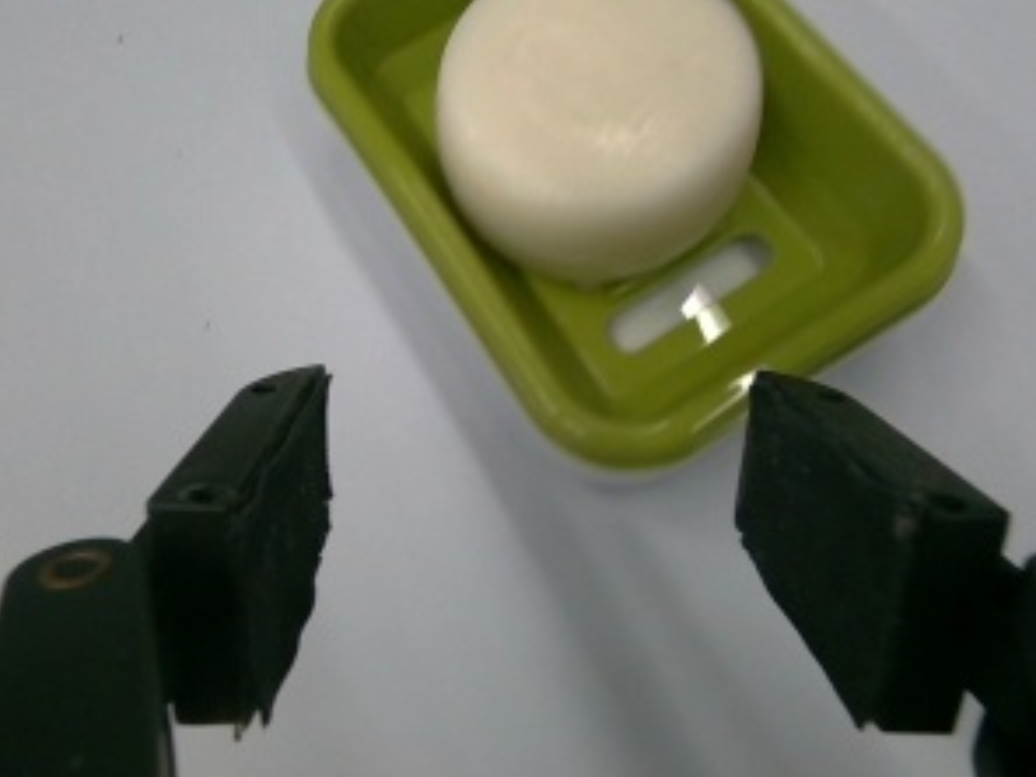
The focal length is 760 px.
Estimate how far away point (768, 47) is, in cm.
16.2
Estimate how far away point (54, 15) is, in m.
0.227
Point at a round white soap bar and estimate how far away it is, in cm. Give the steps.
Location: (600, 78)
Edge pixels: (439, 115), (757, 115)
Size in the image = 757 - 439 = 318 px
Real size ~ 6.1 cm
Depth = focal length * real size / size in the image = 760 * 6.1 / 318 = 14.6 cm
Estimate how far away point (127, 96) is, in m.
0.215
